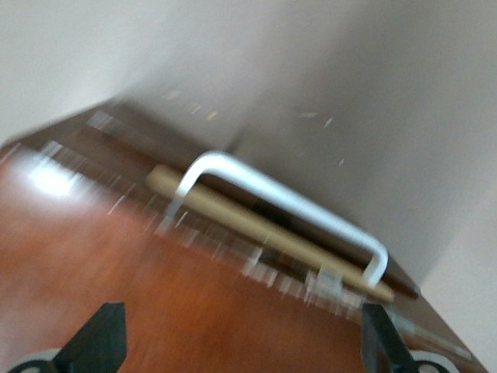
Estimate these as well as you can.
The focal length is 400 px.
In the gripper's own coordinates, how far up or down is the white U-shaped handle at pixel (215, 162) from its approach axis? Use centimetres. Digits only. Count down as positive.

-5.2

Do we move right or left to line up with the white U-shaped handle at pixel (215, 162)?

left

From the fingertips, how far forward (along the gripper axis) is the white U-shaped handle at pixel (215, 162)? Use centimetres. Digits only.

11.5

